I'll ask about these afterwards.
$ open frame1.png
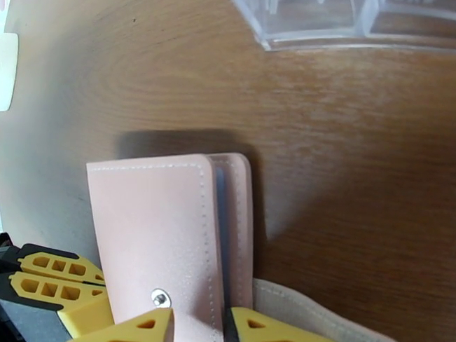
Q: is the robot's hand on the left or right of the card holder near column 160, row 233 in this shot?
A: Right.
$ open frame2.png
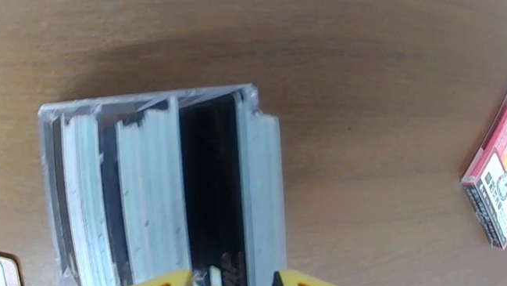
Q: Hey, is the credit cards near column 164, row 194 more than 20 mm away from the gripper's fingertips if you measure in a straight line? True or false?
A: True.
